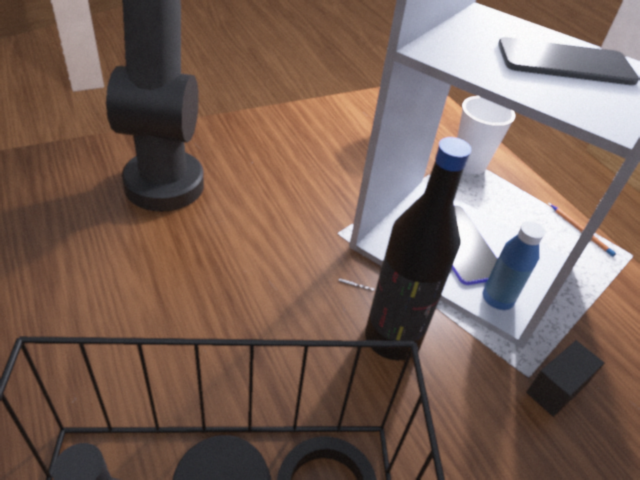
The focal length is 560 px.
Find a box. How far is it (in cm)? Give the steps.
Position in the image: (564, 377)
Endpoints: (538, 403), (590, 351)
Apparent size = √((590 - 538)² + (403 - 351)²) = 74 px
True size ≈ 8.9 cm
Depth = focal length · true size / apparent size = 560 · 8.9 / 74 = 67.4 cm
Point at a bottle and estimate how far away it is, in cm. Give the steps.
Position in the image: (514, 267)
Endpoints: (498, 256), (531, 273)
Apparent size = √((531 - 498)² + (273 - 256)²) = 37 px
True size ≈ 4.5 cm
Depth = focal length · true size / apparent size = 560 · 4.5 / 37 = 68.1 cm
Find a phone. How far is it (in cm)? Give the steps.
Position in the image: (567, 61)
Endpoints: (501, 52), (633, 69)
Apparent size = √((633 - 501)² + (69 - 52)²) = 133 px
True size ≈ 15.0 cm
Depth = focal length · true size / apparent size = 560 · 15.0 / 133 = 63.2 cm
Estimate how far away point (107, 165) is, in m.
0.92
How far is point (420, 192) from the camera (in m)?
0.93
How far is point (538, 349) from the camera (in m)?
0.74
